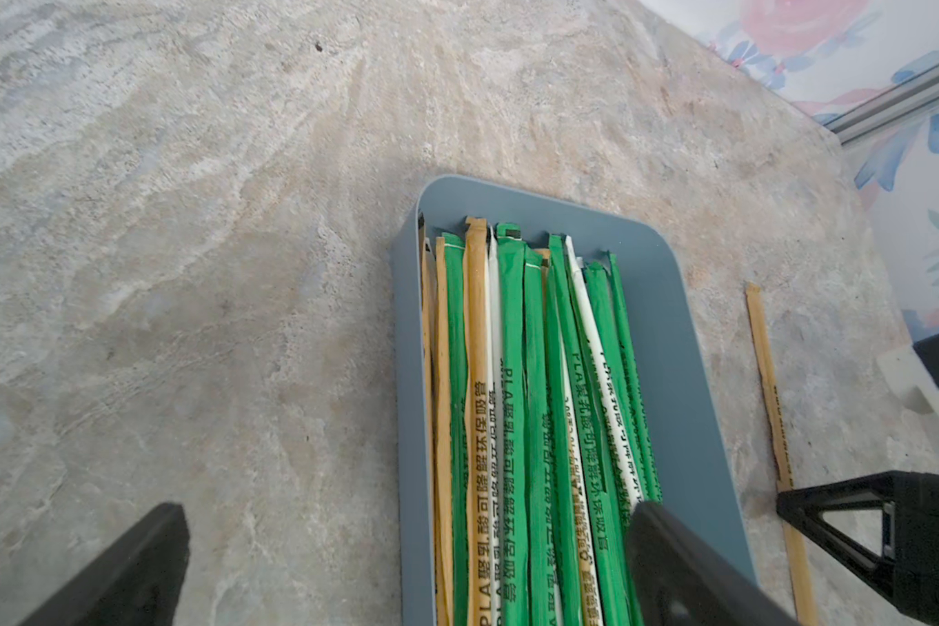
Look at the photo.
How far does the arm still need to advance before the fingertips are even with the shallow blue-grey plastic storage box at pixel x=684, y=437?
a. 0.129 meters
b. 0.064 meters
a
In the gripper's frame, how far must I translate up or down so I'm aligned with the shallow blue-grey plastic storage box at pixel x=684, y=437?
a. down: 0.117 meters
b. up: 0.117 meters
a
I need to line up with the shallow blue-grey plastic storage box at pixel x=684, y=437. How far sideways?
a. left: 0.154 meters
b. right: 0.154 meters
b
